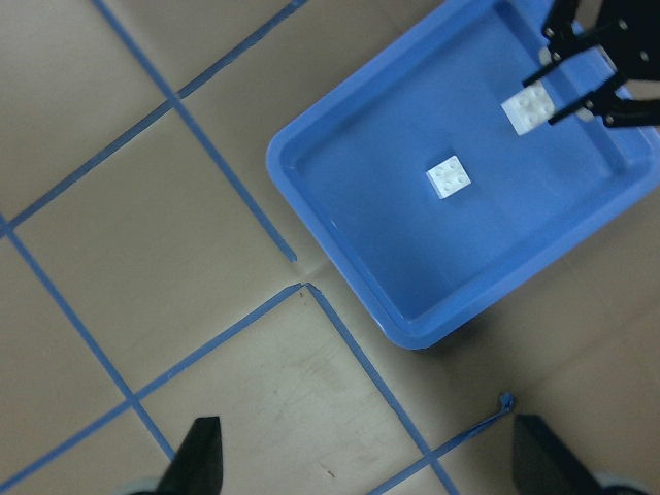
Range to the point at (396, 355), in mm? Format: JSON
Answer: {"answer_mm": 523}
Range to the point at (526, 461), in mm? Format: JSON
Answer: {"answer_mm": 136}
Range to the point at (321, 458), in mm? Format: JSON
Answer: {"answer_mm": 533}
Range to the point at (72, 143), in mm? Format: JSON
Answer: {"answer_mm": 527}
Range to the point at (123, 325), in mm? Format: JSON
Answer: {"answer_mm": 536}
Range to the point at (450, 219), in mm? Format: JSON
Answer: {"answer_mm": 513}
